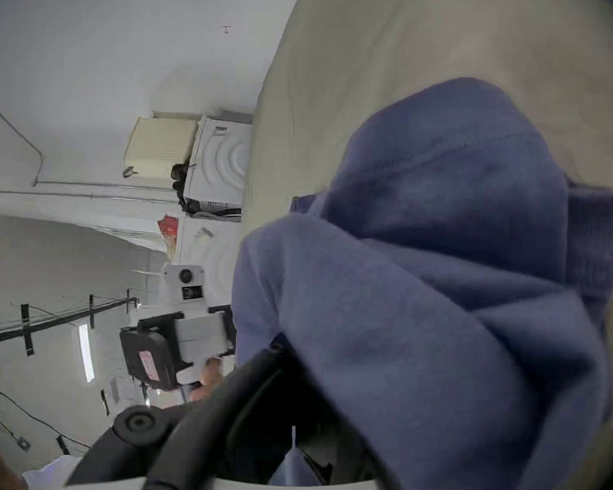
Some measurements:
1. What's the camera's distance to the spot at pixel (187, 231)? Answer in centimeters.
about 104.9 centimeters
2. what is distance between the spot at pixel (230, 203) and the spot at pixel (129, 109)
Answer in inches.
about 44.5 inches
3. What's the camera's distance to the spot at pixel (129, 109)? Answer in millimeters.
about 1045 millimeters
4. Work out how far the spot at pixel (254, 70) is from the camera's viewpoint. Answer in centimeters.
about 92.8 centimeters
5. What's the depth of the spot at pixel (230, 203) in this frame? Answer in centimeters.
about 114.6 centimeters
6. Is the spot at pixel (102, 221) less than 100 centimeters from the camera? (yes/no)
no
